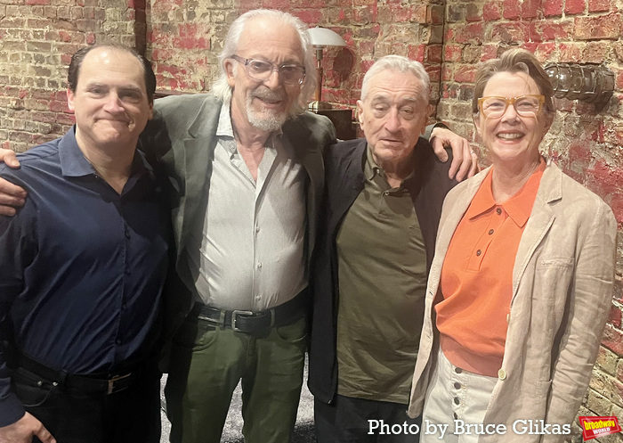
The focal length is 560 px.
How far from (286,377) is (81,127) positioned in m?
1.05

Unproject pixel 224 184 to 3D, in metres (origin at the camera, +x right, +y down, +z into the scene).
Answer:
(-0.28, -0.12, 1.79)

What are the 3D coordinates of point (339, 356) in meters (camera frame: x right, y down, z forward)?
(0.09, 0.45, 1.87)

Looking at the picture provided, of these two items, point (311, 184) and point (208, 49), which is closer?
point (311, 184)

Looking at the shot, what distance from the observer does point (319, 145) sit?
1.93 metres

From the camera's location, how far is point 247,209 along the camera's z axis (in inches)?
70.8

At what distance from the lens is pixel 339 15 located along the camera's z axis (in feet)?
13.3

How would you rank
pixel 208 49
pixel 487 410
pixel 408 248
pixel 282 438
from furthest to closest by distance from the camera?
pixel 208 49
pixel 282 438
pixel 408 248
pixel 487 410

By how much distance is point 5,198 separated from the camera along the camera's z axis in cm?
141

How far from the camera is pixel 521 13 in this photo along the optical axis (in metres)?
2.78

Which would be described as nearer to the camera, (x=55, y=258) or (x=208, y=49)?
(x=55, y=258)

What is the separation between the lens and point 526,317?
4.29 feet

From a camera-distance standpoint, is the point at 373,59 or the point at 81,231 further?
the point at 373,59

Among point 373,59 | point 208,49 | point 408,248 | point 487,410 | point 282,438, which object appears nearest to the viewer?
point 487,410

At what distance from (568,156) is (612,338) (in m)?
0.74

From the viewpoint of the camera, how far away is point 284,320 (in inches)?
74.5

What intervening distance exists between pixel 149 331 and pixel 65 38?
401 cm

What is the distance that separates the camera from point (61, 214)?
58.9 inches

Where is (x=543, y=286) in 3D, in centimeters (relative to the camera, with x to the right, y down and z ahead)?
(53, 15, 129)

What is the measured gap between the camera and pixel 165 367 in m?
1.92

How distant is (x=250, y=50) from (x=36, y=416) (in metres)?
1.23

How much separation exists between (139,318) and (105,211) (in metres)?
0.34

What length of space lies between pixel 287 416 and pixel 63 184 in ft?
3.62
